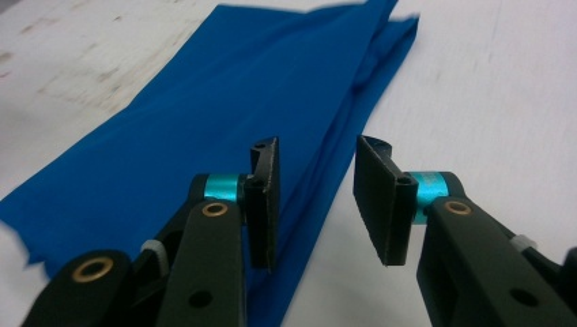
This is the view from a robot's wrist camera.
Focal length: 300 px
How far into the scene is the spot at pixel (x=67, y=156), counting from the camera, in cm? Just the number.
19.9
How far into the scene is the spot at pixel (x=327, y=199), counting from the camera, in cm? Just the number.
14.1
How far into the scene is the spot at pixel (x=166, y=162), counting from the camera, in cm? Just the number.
17.8
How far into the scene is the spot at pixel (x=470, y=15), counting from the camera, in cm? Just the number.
18.9
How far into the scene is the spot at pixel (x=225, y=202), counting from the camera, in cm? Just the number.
7.4
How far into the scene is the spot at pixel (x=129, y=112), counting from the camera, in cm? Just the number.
21.8
